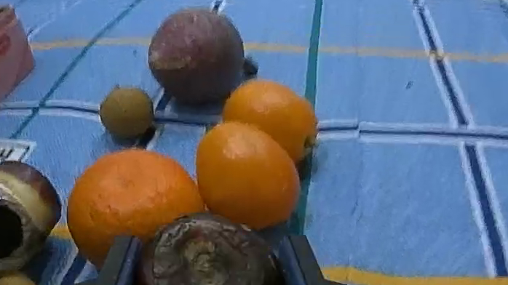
<question>Which way, up or down in the image, would the purple fruit at <195, 48> have to slide to end up at the orange fruit at <130, 193>?</question>
<answer>down</answer>
<question>Is the purple fruit at <195, 48> less broad than 7.5 centimetres? (yes/no)</question>
<answer>yes</answer>
<question>Does moving the orange fruit at <130, 193> to where the purple fruit at <195, 48> is mean moving it farther from the camera or closer to the camera?</question>
<answer>farther</answer>
